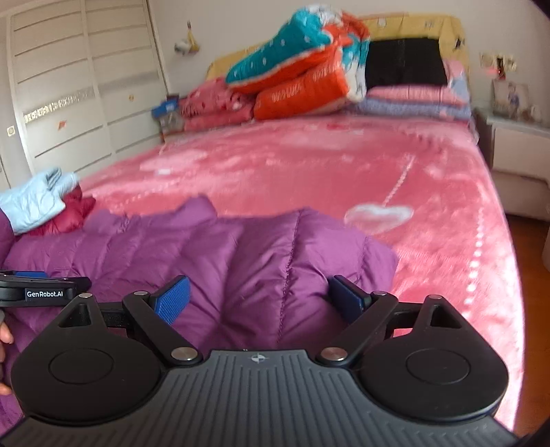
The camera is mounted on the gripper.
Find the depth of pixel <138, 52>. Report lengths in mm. 1878 mm
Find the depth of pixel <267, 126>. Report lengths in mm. 1010 mm
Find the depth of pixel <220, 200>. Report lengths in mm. 414 mm
